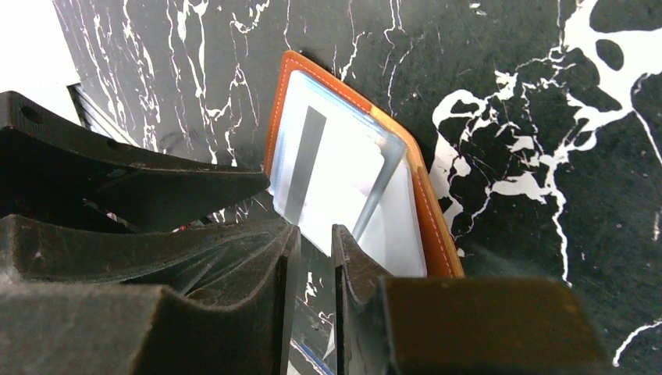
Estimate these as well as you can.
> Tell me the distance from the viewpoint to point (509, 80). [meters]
Its depth is about 0.116 meters.
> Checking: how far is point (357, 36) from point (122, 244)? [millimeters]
It's about 128 millimeters.
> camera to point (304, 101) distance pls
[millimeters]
174 millimeters, roughly.
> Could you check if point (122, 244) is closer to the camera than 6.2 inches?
yes
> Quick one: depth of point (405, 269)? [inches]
Estimated at 6.5 inches.
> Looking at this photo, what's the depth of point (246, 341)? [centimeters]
Roughly 6.6 centimeters.
